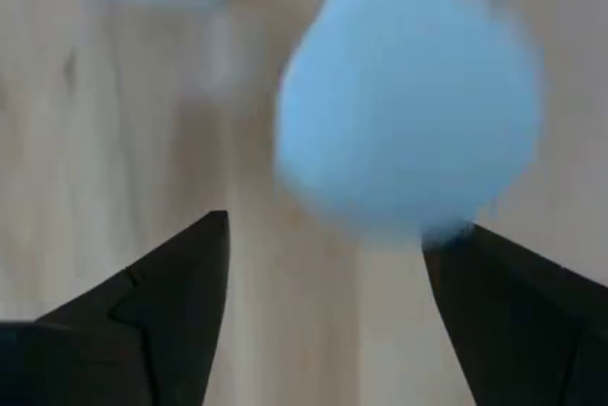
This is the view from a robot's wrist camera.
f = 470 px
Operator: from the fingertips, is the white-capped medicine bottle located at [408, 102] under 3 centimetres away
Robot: no
